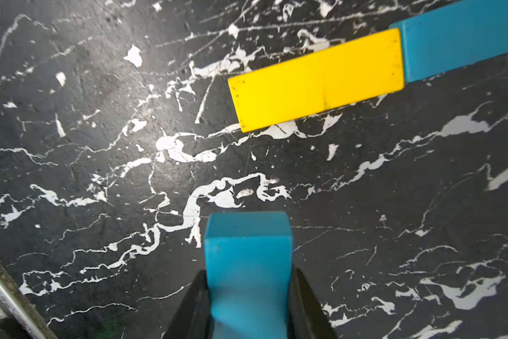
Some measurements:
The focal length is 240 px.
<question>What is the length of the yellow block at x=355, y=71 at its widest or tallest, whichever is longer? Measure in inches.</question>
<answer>3.6</answer>
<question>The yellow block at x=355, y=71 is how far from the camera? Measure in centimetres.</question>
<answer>12.4</answer>
